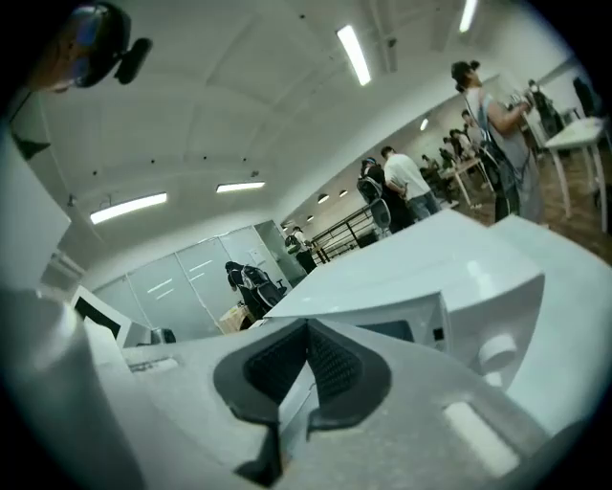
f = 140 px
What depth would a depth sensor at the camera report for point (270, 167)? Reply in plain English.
I'd estimate 397 centimeters.
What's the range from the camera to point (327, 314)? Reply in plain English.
Its depth is about 19 centimeters.
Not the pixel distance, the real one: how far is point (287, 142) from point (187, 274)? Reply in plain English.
My estimate is 395 centimeters.
